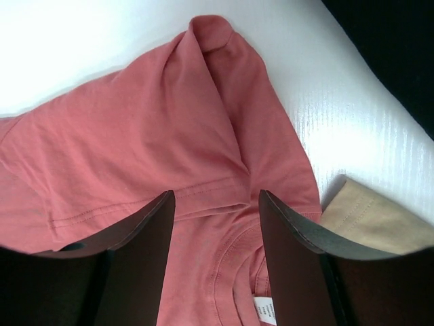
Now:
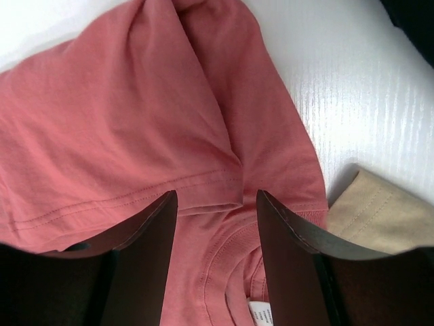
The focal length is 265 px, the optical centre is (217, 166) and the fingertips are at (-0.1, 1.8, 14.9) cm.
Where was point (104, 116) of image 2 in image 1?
[138, 132]
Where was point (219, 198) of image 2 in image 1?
[230, 200]
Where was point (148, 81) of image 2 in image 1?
[176, 105]
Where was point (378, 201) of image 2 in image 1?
[362, 205]
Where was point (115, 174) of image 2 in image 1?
[143, 180]
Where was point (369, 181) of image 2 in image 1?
[354, 189]
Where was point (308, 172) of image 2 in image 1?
[304, 180]
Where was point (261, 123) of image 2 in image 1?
[265, 140]
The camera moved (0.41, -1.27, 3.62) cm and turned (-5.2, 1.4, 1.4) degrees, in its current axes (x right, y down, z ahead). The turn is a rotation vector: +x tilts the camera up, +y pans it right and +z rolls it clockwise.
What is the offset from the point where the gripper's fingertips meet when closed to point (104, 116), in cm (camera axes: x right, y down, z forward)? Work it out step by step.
Same point in image 1: (138, 132)
Lens distortion: small
With the camera's turn undone = (138, 132) rotated by (5.2, -1.4, -1.4) degrees = (128, 109)
Parallax in x = 128 − 104 = 24 px
Pixels from centre = 128 − 217 = -89 px
Depth = (focal length × move right − pixels from centre × move ahead) / parallax = (265 × 0.41 − (-89) × 3.62) / 24 = (108.65 − (-322.18)) / 24 = 430.83 / 24 = 18.0 cm
Right of the camera = (x − centre x) × depth / focal length = (104 − 217) × 18.0 / 265 = -7.7 cm
Down from the camera = (y − centre y) × depth / focal length = (116 − 166) × 18.0 / 265 = -3.4 cm
From the fingertips = (right, down, depth) − fingertips = (-7.7, -3.4, 18.0) − (-0.1, 1.8, 14.9) = (-7.6, -5.2, 3.1) cm
Between the fingers? no
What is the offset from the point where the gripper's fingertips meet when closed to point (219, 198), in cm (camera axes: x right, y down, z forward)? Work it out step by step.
Same point in image 1: (230, 200)
Lens distortion: small
With the camera's turn undone = (230, 200) rotated by (5.2, -1.4, -1.4) degrees = (224, 176)
Parallax in y = 176 − 198 = -22 px
Pixels from centre = 176 − 166 = 10 px
Depth = (focal length × move down − pixels from centre × move ahead) / parallax = (265 × (-1.27) − 10 × 3.62) / (-22) = (-336.55 − 36.2) / (-22) = -372.75 / (-22) = 16.9 cm
Right of the camera = (x − centre x) × depth / focal length = (219 − 217) × 16.9 / 265 = 0.1 cm
Down from the camera = (y − centre y) × depth / focal length = (198 − 166) × 16.9 / 265 = 2.0 cm
From the fingertips = (right, down, depth) − fingertips = (0.1, 2.0, 16.9) − (-0.1, 1.8, 14.9) = (0.2, 0.2, 2.0) cm
Between the fingers? maybe
